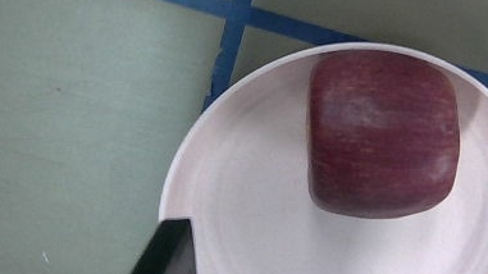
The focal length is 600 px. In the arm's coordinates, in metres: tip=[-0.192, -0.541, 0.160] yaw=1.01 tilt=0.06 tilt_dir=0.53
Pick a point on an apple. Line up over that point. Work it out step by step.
Apple: pixel (383, 110)
Where the gripper would land: (351, 137)
Offset right in the picture ≈ 0.013 m
Offset up in the picture ≈ 0.009 m
Picture right, in the arm's axes = (cos(yaw), sin(yaw)) = (cos(1.01), sin(1.01)) = (0.532, 0.847)
Picture up, in the arm's axes = (-sin(yaw), cos(yaw)) = (-0.847, 0.532)
Move = offset right × picture right + offset up × picture up = 0.013 × (0.532, 0.847) + 0.009 × (-0.847, 0.532) = (-0.001, 0.016) m
Goal = tip + move = (-0.192, -0.541) + (-0.001, 0.016) = (-0.193, -0.525) m
Distance to move = √((-0.001)² + 0.016²) = 0.016 m
Lined up before moving (within 0.02 m)? 0.016 < 0.02, so yes
